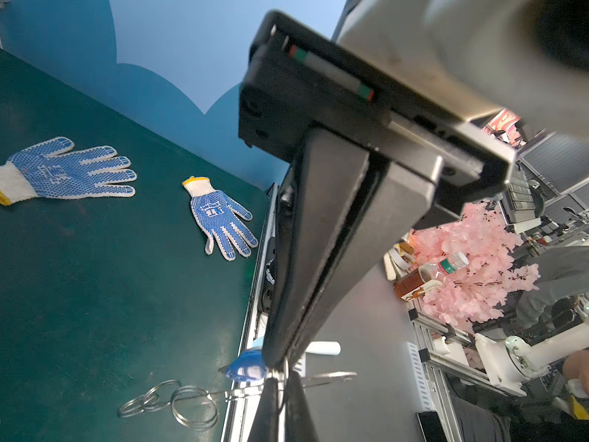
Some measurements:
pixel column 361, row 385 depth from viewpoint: 518 mm.
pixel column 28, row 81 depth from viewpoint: 511 mm.
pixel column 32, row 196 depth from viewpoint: 375 mm.
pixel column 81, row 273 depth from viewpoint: 355 mm.
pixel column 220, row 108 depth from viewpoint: 639 mm.
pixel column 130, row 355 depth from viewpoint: 328 mm.
